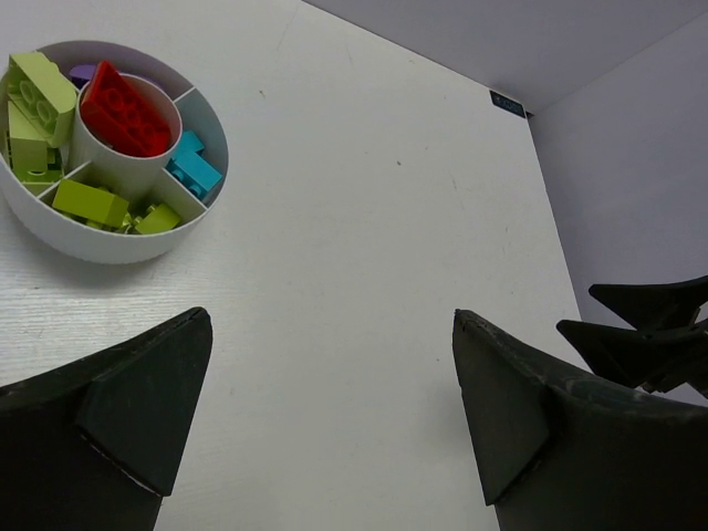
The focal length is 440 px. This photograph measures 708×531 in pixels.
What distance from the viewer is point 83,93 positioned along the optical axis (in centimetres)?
26.8

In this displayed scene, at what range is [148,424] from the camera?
0.105 m

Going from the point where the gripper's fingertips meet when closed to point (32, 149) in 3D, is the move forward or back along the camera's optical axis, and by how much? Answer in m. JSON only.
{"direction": "forward", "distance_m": 0.129}

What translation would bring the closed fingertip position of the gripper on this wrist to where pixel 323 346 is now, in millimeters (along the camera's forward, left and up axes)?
(302, 18, -63)

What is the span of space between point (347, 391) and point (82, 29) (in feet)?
1.412

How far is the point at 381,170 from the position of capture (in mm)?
575

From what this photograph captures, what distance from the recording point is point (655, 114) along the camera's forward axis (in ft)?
2.438

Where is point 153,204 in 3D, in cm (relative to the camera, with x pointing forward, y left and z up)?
(34.2, 15.2, 5.2)

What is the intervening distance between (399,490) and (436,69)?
0.636 meters

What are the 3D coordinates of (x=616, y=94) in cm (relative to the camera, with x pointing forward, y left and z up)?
(79.4, -50.1, 32.4)

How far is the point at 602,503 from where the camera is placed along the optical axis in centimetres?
6.5

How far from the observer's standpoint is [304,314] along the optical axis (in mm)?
449

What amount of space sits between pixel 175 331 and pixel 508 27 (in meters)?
0.751

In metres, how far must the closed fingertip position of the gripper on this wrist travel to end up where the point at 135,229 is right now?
0.233

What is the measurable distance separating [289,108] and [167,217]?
0.244m

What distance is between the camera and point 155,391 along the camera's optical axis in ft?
0.354

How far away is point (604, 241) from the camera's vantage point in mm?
799

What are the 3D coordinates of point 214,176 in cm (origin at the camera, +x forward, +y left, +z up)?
(33.0, 10.0, 7.1)

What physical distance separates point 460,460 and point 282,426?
24.0 centimetres

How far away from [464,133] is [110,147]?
1.898 ft

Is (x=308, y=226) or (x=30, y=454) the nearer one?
(x=30, y=454)

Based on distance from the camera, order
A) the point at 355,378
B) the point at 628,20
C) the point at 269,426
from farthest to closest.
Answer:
the point at 628,20 → the point at 355,378 → the point at 269,426

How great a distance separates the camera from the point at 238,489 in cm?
36.5

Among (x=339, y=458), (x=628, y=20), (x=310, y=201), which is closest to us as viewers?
(x=339, y=458)

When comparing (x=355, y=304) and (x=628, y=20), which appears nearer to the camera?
(x=355, y=304)

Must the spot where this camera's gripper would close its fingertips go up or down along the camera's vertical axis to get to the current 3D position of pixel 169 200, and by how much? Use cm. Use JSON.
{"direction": "up", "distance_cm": 7.0}

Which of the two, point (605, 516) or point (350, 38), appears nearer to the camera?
point (605, 516)
